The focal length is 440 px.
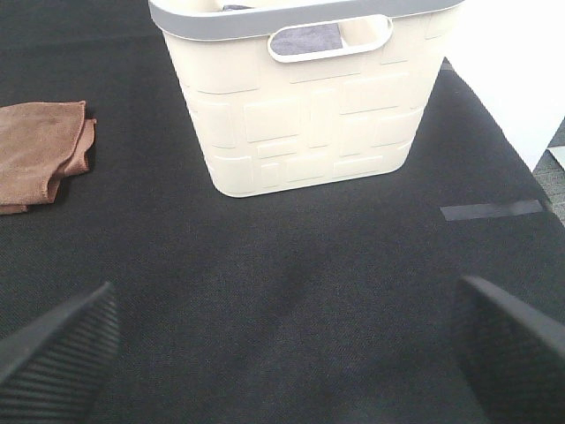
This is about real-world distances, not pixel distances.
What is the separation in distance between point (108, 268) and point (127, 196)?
8.9 centimetres

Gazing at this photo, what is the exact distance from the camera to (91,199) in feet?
1.55

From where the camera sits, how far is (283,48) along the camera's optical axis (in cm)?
62.6

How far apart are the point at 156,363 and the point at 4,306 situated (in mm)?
153

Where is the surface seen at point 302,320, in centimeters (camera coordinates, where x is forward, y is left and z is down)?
(38.0, -1.7, 10.6)

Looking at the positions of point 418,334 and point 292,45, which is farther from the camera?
point 292,45

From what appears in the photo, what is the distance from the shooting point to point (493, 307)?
9.4 cm

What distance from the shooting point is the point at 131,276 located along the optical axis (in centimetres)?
41.1

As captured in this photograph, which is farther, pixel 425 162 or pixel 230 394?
pixel 425 162

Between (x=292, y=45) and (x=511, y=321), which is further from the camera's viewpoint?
(x=292, y=45)

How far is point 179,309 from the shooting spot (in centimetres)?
38.9

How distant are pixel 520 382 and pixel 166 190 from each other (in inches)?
16.97

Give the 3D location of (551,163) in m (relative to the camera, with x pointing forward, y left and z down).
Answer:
(1.423, -0.857, -0.105)

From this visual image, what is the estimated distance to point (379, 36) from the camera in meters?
0.36

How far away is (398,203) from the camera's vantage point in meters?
0.46

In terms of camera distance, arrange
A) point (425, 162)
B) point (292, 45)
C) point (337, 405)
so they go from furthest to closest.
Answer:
point (292, 45) → point (425, 162) → point (337, 405)

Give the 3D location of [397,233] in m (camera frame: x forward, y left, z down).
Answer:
(0.437, -0.114, 0.036)

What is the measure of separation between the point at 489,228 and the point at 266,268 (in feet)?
0.73

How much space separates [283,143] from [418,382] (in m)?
0.23

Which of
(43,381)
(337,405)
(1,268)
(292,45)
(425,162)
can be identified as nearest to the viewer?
(43,381)

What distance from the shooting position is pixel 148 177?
49.1 cm

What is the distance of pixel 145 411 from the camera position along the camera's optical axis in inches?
13.25

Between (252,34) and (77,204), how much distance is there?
283 millimetres
